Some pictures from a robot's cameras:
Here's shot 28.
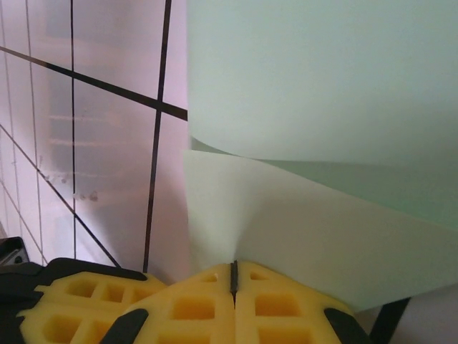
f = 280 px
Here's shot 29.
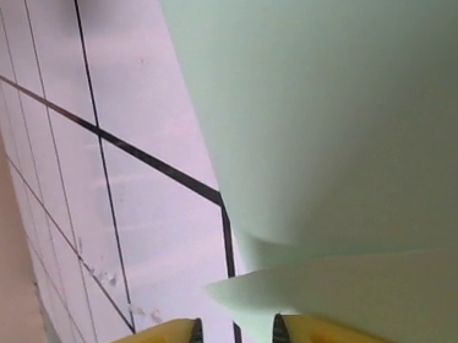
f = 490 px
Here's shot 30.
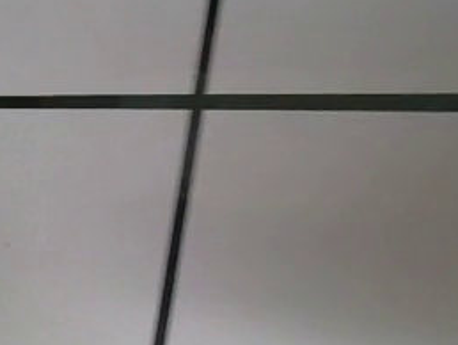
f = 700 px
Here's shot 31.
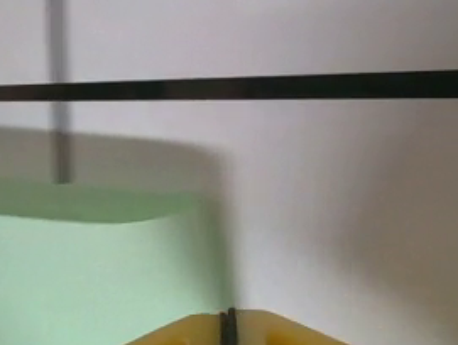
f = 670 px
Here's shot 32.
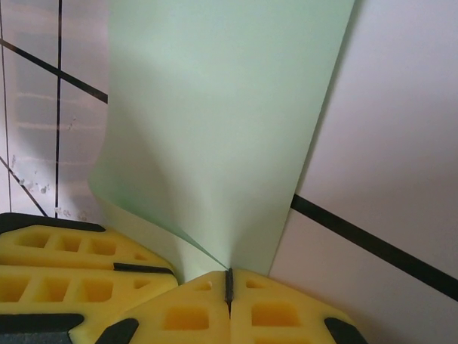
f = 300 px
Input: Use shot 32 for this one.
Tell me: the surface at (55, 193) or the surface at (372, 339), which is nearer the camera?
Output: surface at (372, 339)
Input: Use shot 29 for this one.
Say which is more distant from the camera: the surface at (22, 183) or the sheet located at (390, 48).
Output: surface at (22, 183)
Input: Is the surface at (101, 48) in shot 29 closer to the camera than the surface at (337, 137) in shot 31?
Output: No.
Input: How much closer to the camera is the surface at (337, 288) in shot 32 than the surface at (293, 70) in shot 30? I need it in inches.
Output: 4.0
